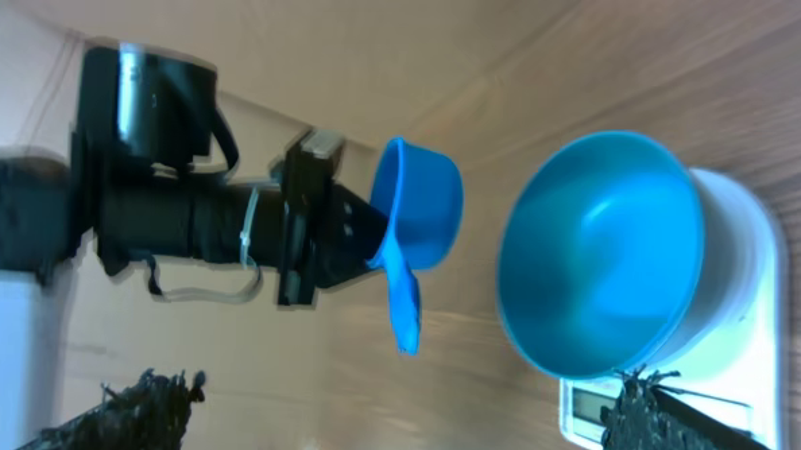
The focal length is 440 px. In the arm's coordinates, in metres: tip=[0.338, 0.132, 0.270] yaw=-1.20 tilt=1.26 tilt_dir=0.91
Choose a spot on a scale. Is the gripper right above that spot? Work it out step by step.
Scale: at (730, 359)
Going straight down, the gripper lands: right of the picture
Gap right in the picture ≈ -0.038 m
Gap up in the picture ≈ 0.054 m
Picture right, in the arm's axes = (cos(yaw), sin(yaw)) = (cos(-1.20), sin(-1.20)) = (0.362, -0.932)
Picture up, in the arm's axes = (-sin(yaw), cos(yaw)) = (0.932, 0.362)
Move = gap right × picture right + gap up × picture up = -0.038 × (0.362, -0.932) + 0.054 × (0.932, 0.362) = (0.037, 0.055) m
New position = tip + move = (0.338, 0.132) + (0.037, 0.055) = (0.375, 0.187) m
Distance to move = √(0.037² + 0.055²) = 0.066 m
Lined up (within 0.02 m)? 0.066 ≥ 0.02, so no
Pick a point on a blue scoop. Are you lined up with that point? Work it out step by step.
Blue scoop: at (416, 197)
Going straight down, the gripper lands: right of the picture
Gap right in the picture ≈ -0.089 m
Gap up in the picture ≈ 0.132 m
Picture right, in the arm's axes = (cos(yaw), sin(yaw)) = (cos(-1.20), sin(-1.20)) = (0.362, -0.932)
Picture up, in the arm's axes = (-sin(yaw), cos(yaw)) = (0.932, 0.362)
Move = gap right × picture right + gap up × picture up = -0.089 × (0.362, -0.932) + 0.132 × (0.932, 0.362) = (0.091, 0.131) m
New position = tip + move = (0.338, 0.132) + (0.091, 0.131) = (0.429, 0.263) m
Distance to move = √(0.091² + 0.131²) = 0.160 m
Lined up (within 0.02 m)? 0.160 ≥ 0.02, so no
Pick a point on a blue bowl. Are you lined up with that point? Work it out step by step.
Blue bowl: at (604, 236)
Going straight down, the gripper lands: right of the picture
Gap right in the picture ≈ -0.088 m
Gap up in the picture ≈ 0.162 m
Picture right, in the arm's axes = (cos(yaw), sin(yaw)) = (cos(-1.20), sin(-1.20)) = (0.362, -0.932)
Picture up, in the arm's axes = (-sin(yaw), cos(yaw)) = (0.932, 0.362)
Move = gap right × picture right + gap up × picture up = -0.088 × (0.362, -0.932) + 0.162 × (0.932, 0.362) = (0.119, 0.141) m
New position = tip + move = (0.338, 0.132) + (0.119, 0.141) = (0.457, 0.273) m
Distance to move = √(0.119² + 0.141²) = 0.185 m
Lined up (within 0.02 m)? 0.185 ≥ 0.02, so no
